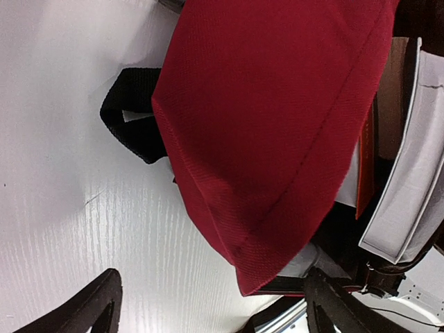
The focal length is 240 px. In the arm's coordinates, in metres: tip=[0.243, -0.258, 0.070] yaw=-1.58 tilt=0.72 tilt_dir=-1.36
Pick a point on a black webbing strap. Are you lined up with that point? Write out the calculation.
Black webbing strap: pixel (132, 110)
Spot straight below the gripper: (147, 219)
Offset right in the image: about -0.005 m
Offset up in the image: about 0.069 m
Image right, in the arm's axes = (cos(yaw), sin(yaw)) = (cos(-1.58), sin(-1.58)) = (-0.009, -1.000)
Image up, in the arm's axes = (-sin(yaw), cos(yaw)) = (1.000, -0.009)
Move = offset right * image right + offset up * image up = -0.005 * (-0.009, -1.000) + 0.069 * (1.000, -0.009) = (0.069, 0.004) m
Target = tip + move = (0.243, -0.258) + (0.069, 0.004) = (0.312, -0.254) m
Length of the move = sqrt(0.069^2 + 0.004^2) = 0.069 m
Lined up (within 0.02 m)? 0.069 >= 0.02, so no
